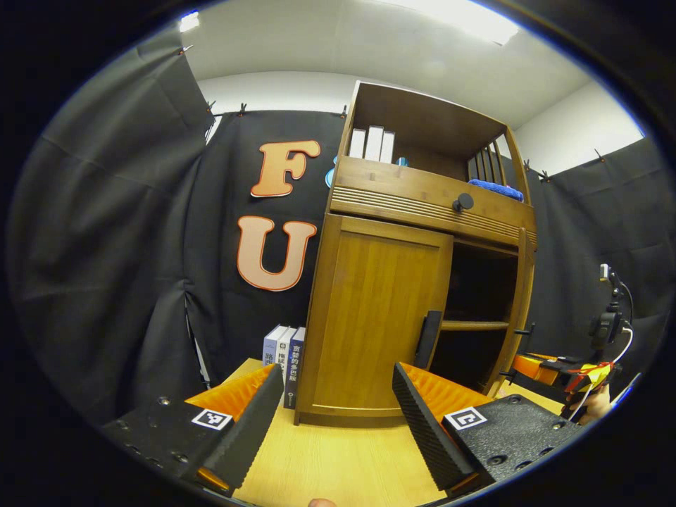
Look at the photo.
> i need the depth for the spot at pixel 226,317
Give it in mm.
~866 mm
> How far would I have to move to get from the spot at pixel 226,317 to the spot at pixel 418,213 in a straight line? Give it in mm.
~887 mm
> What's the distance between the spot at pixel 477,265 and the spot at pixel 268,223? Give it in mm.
~816 mm
